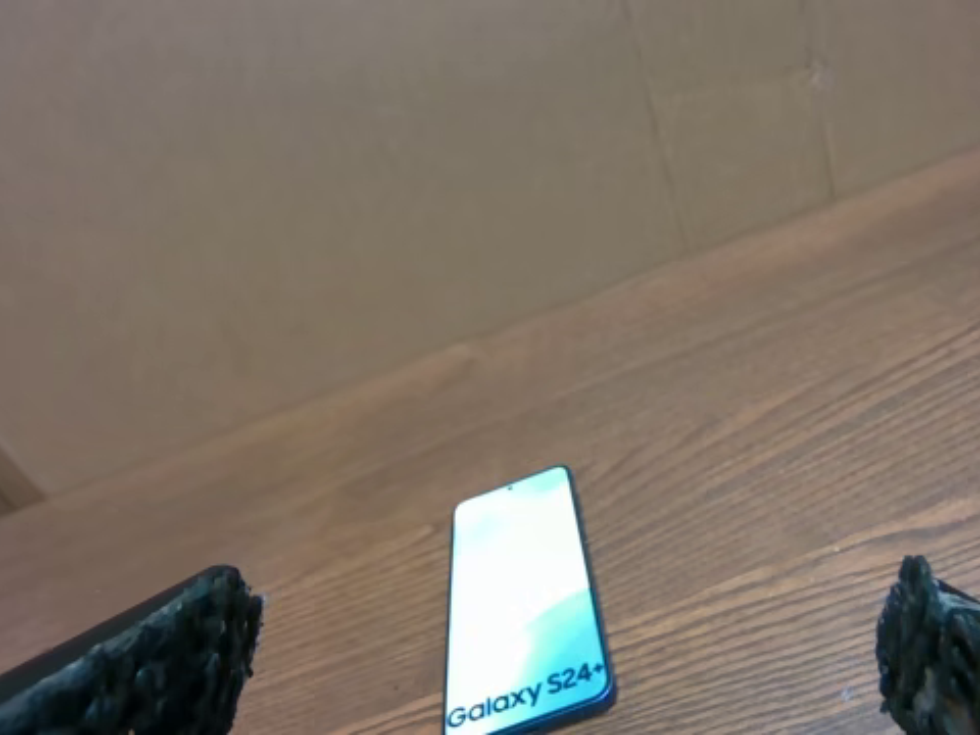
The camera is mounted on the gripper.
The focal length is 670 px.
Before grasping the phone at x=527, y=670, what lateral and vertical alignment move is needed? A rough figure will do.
Left 2 cm / down 17 cm
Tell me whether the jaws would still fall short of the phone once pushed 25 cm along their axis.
Nope
